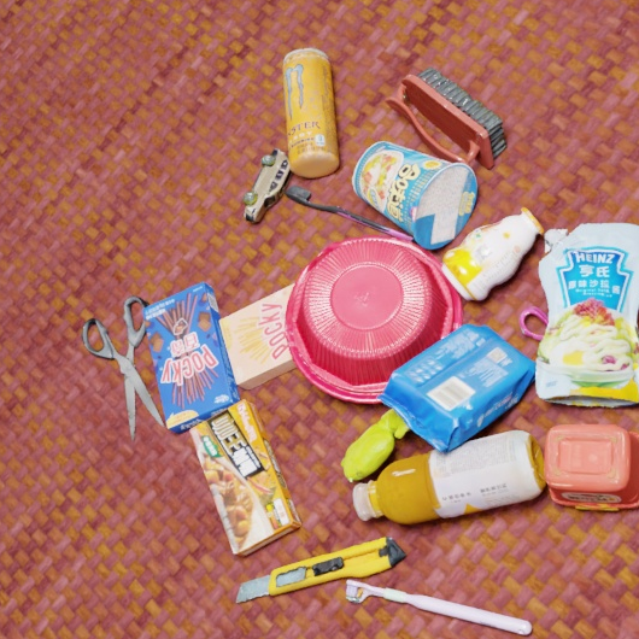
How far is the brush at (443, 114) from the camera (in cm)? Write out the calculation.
Edges: (400, 81), (496, 157)
Actual size across the line of sight ≈ 13.5 cm
Size in pixels = √((496 − 400)² + (157 − 81)²) = 122 px
Focal length ≈ 1110 px
Distance from the camera = focal length × actual size / size in pixels = 1110 × 13.5 / 122 = 122.8 cm
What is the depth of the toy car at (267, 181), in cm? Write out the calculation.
Edges: (283, 150), (250, 223)
Actual size across the line of sight ≈ 9.3 cm
Size in pixels = √((283 − 250)² + (223 − 150)²) = 80 px
Distance from the camera = focal length × actual size / size in pixels = 1110 × 9.3 / 80 = 129.0 cm
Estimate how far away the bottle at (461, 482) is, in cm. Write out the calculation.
Edges: (353, 504), (543, 461)
Actual size across the line of sight ≈ 19.2 cm
Size in pixels = √((543 − 353)² + (504 − 461)²) = 195 px
Distance from the camera = focal length × actual size / size in pixels = 1110 × 19.2 / 195 = 109.3 cm
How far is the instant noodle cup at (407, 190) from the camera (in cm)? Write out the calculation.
Edges: (365, 149), (464, 227)
Actual size across the line of sight ≈ 13.6 cm
Size in pixels = √((464 − 365)² + (227 − 149)²) = 126 px
Distance from the camera = focal length × actual size / size in pixels = 1110 × 13.6 / 126 = 119.8 cm
